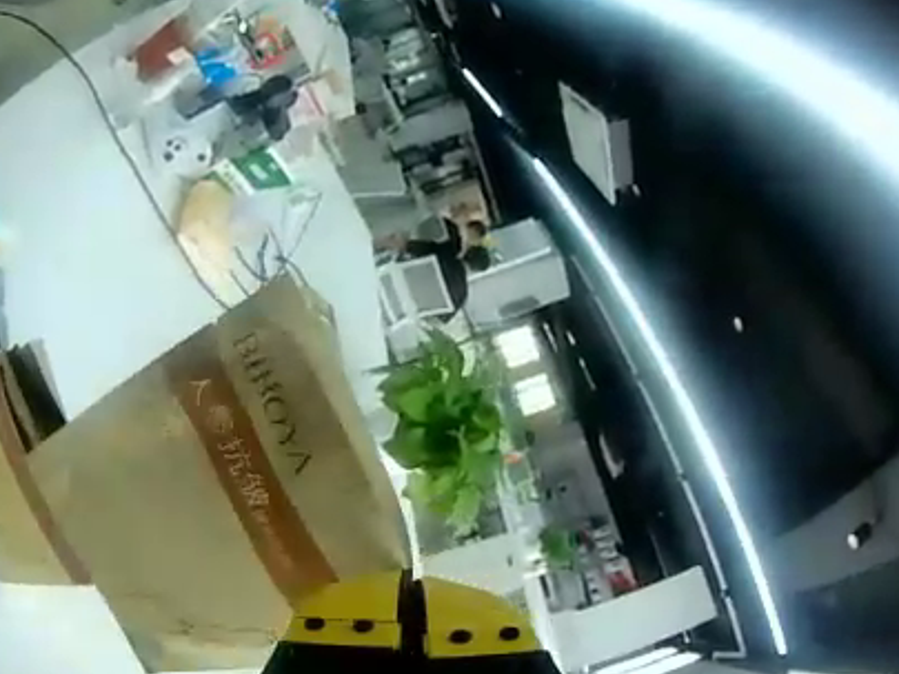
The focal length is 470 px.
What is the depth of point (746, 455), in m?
3.050
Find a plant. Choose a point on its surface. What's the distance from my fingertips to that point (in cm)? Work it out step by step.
Where the fingertips would meet: at (470, 540), depth ≈ 12.8 cm
Plant: at (442, 400), depth ≈ 80.6 cm
Forward = object depth − fingertip depth = 80.6 − 12.8 = 67.8 cm
Right of the fingertips ≈ 0.9 cm
Down from the fingertips ≈ 3.3 cm
Straight-line distance = √(forward² + right² + down²) = √(67.8² + 0.9² + 3.3²) = 67.9 cm
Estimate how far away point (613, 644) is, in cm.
402.7
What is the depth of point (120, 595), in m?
0.141
